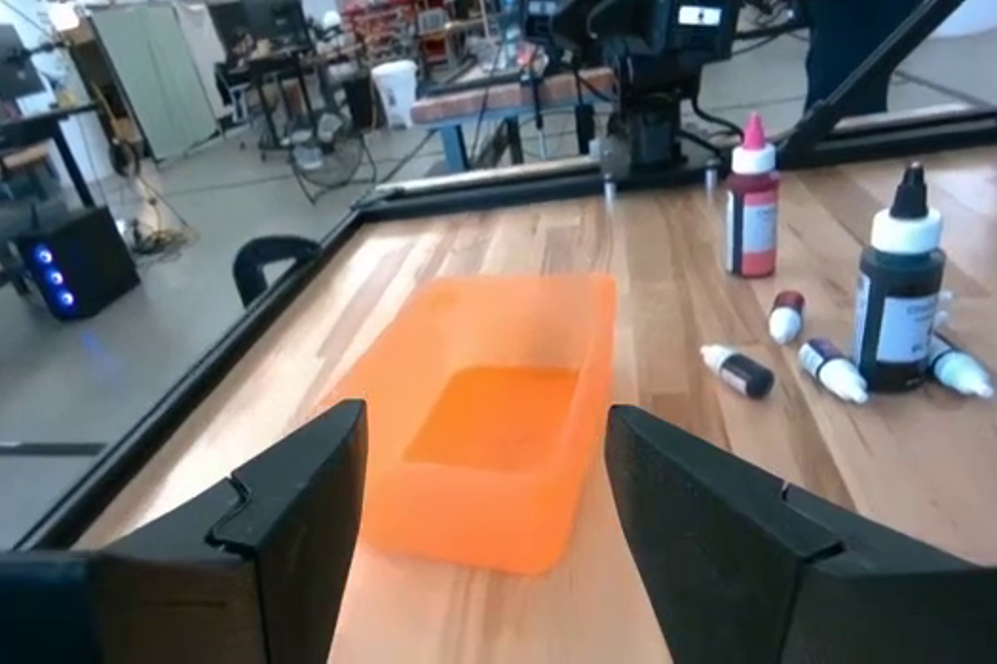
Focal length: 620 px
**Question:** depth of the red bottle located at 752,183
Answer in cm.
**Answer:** 43.9 cm.

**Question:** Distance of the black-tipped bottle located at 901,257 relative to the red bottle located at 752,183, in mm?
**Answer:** 158 mm.

